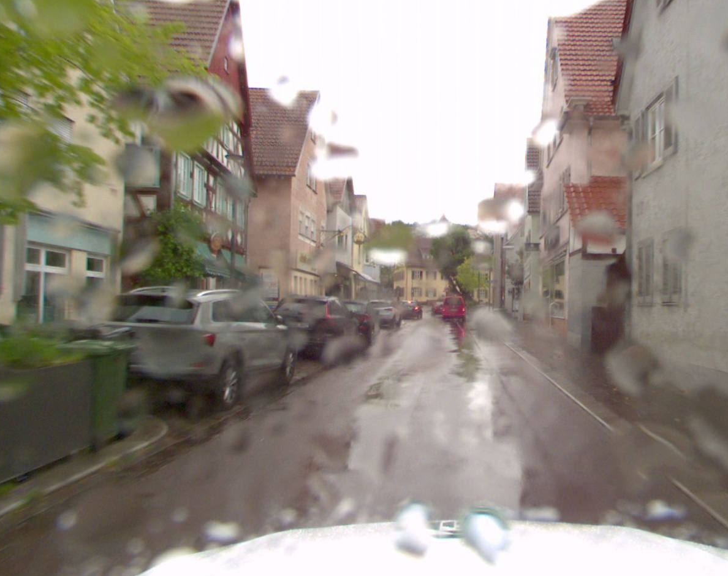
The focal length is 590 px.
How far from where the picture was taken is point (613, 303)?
1633 centimetres

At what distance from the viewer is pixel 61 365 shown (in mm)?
5733

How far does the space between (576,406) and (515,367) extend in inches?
194

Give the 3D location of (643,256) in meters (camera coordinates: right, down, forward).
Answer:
(5.44, -0.61, 10.83)

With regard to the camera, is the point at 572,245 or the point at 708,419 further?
the point at 572,245

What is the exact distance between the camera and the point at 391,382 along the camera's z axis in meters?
11.1

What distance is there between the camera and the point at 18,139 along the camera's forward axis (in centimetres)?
573

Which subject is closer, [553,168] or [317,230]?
[553,168]

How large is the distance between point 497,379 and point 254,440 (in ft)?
18.6

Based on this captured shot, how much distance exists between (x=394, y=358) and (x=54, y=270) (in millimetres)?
7839

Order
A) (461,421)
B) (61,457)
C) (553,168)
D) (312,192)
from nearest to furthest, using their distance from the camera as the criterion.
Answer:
(61,457)
(461,421)
(553,168)
(312,192)

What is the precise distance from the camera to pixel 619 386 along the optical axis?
9.41 meters

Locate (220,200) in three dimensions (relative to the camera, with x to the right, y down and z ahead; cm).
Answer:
(-510, -319, 2302)

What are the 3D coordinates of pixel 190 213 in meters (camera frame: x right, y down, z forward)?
(-4.74, -2.09, 17.73)

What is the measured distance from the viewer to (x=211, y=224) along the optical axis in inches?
854

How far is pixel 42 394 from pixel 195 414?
2.73m

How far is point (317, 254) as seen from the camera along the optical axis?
3655 cm

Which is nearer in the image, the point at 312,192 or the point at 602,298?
the point at 602,298

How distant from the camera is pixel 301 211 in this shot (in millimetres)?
32320

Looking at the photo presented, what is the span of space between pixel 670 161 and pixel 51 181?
29.4 ft

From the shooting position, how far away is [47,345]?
5.62 m

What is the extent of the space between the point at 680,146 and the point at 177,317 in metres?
8.11

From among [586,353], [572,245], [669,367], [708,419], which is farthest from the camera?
[572,245]
